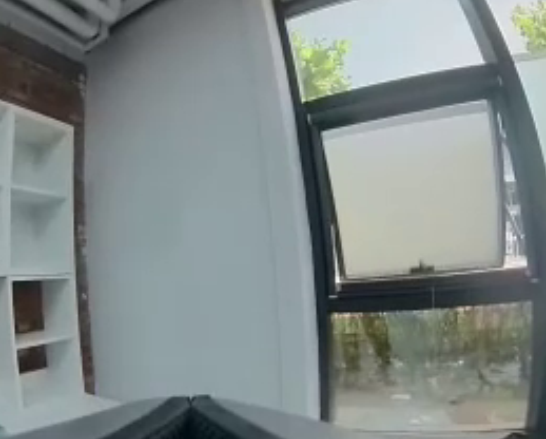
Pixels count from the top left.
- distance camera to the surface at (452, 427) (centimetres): 123
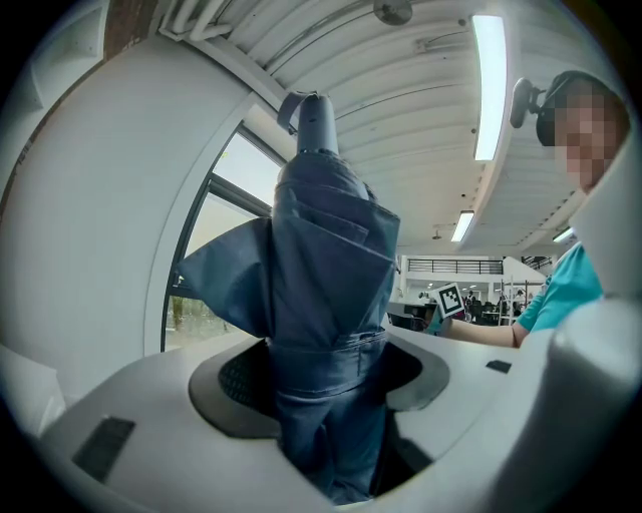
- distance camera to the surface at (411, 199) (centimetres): 227
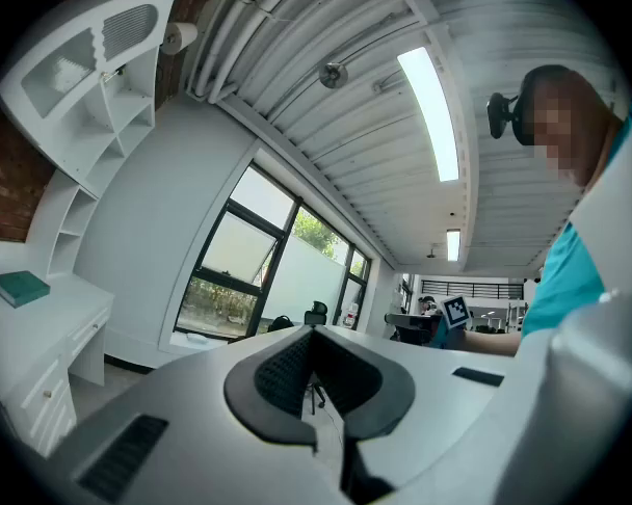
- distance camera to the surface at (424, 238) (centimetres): 295
